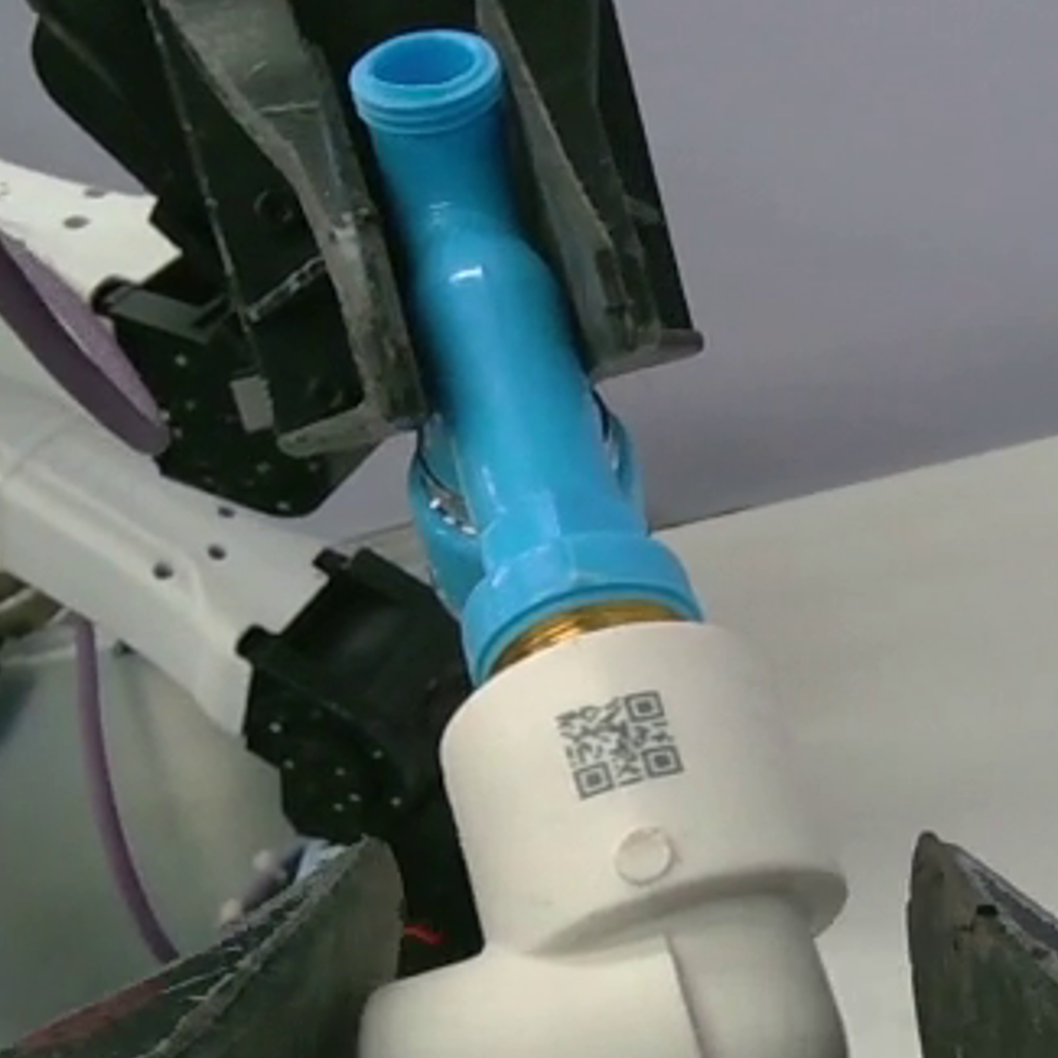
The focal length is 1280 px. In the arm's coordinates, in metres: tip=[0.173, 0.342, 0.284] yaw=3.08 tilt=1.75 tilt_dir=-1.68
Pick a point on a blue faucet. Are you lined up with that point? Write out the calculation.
Blue faucet: at (529, 476)
Going straight down, the gripper lands at: (658, 873)
Gap right in the image ≈ -0.005 m
Gap up in the image ≈ 0.030 m
Image right, in the arm's axes = (cos(yaw), sin(yaw)) = (cos(3.08), sin(3.08)) = (-0.998, 0.062)
Image up, in the arm's axes = (-sin(yaw), cos(yaw)) = (-0.062, -0.998)
Move = gap right * image right + gap up * image up = -0.005 * (-0.998, 0.062) + 0.030 * (-0.062, -0.998) = (0.003, -0.030) m
New position = tip + move = (0.173, 0.342) + (0.003, -0.030) = (0.176, 0.312) m
Distance to move = sqrt(0.003^2 + (-0.030)^2) = 0.030 m
Lined up (within 0.02 m)? 0.030 >= 0.02, so no
